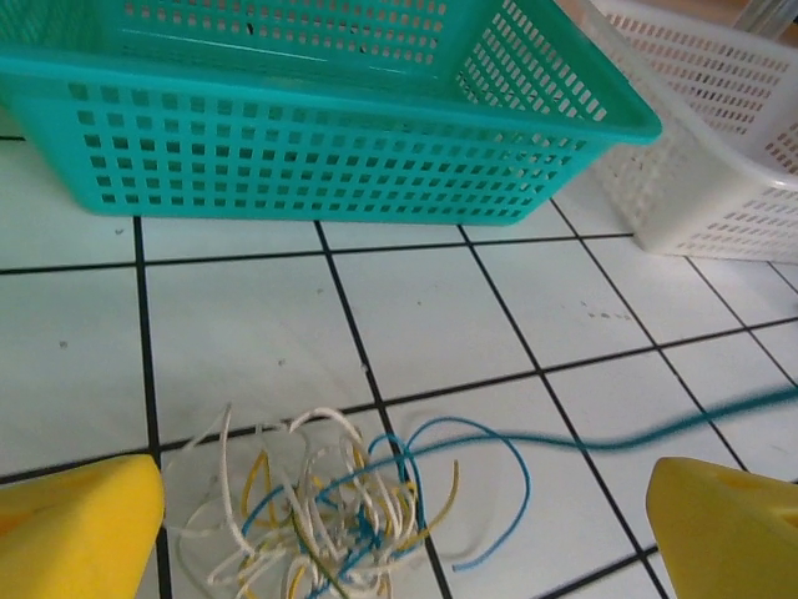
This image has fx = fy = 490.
- Tell me the distance between the camera and the teal basket near (412, 111).
- About 21.3 centimetres
- What planar nudge makes the fingers point straight at the teal basket near (412, 111)?
- 0.4 centimetres right / 5.1 centimetres up
- I need to line up with the white basket near (711, 192). How far sideways?
- 20.1 centimetres right
- How far does the hand have to reach forward to get level with the white basket near (711, 192)?
- About 24.8 centimetres
